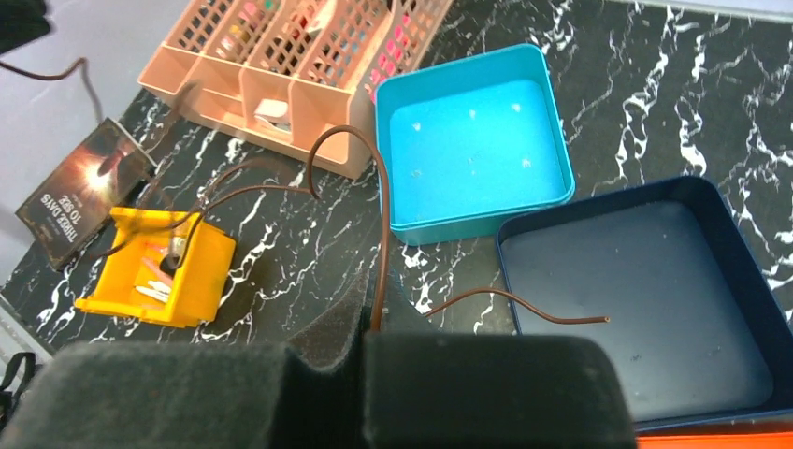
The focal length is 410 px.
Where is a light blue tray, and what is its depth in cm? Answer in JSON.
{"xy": [471, 145], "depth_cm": 46.3}
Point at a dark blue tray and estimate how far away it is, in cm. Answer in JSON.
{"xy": [634, 254], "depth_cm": 37.6}
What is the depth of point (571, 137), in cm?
43.4
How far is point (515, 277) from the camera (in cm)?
40.1
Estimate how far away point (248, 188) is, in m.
0.538
